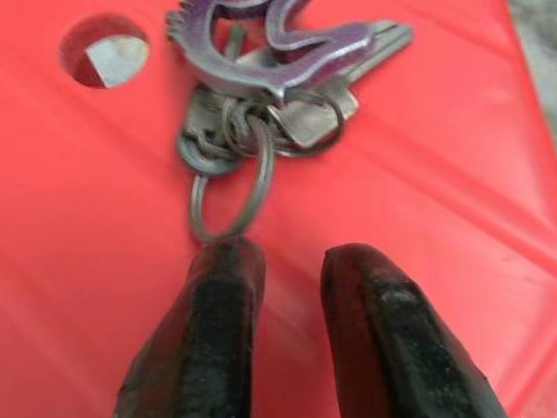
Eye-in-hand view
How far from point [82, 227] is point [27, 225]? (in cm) Best guess: 1.6 centimeters.
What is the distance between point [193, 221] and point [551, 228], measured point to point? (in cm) That's roughly 9.0 centimeters.
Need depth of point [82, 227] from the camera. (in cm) Point [82, 227] sits about 12.2 centimeters away.
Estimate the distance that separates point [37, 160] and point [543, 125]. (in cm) Somewhere around 14.3 centimeters.
